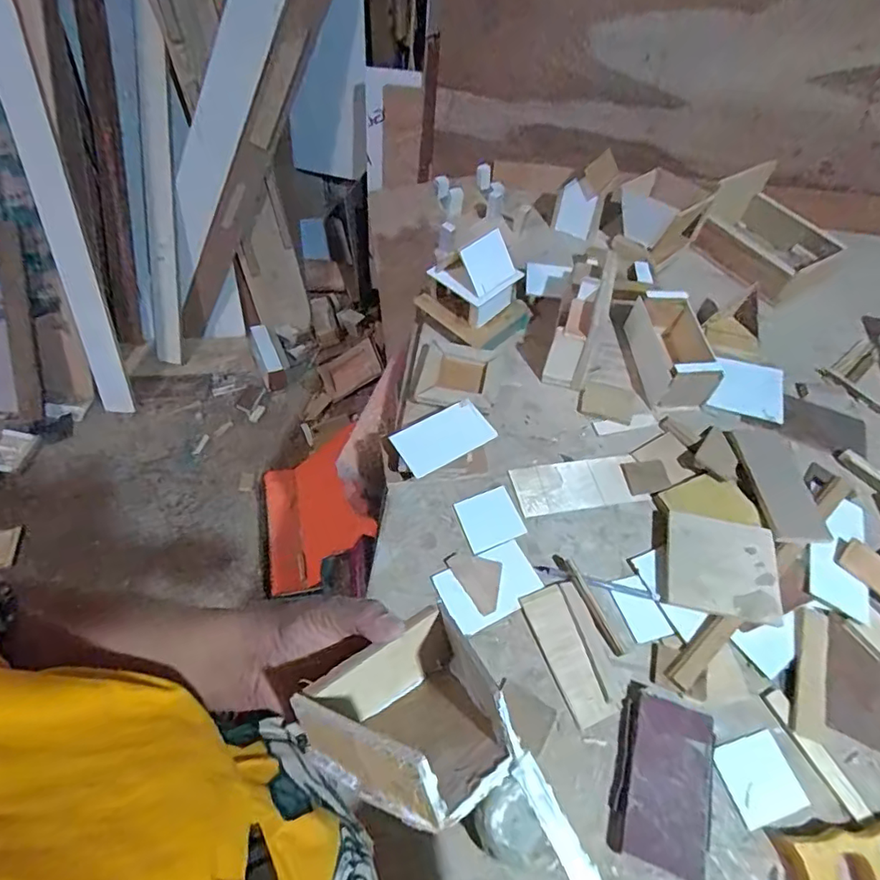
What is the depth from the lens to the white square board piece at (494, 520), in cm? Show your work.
Opposite edges: (462, 531), (517, 508)
Actual size across the line of sight ~ 7.3 cm
Size in pixels = sqrt((517 - 462)**2 + (531 - 508)**2) = 60 px
Focal length ~ 530 px
Depth = focal length * actual size / size in pixels = 530 * 7.3 / 60 = 64.5 cm
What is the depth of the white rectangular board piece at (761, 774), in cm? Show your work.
Opposite edges: (740, 737), (782, 820)
Actual size across the line of sight ~ 8.9 cm
Size in pixels = sqrt((782 - 740)**2 + (820 - 737)**2) = 93 px
Depth = focal length * actual size / size in pixels = 530 * 8.9 / 93 = 50.7 cm
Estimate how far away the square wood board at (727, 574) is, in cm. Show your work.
Opposite edges: (656, 567), (777, 567)
Actual size across the line of sight ~ 13.8 cm
Size in pixels = 777 - 656 = 121 px
Depth = focal length * actual size / size in pixels = 530 * 13.8 / 121 = 60.4 cm
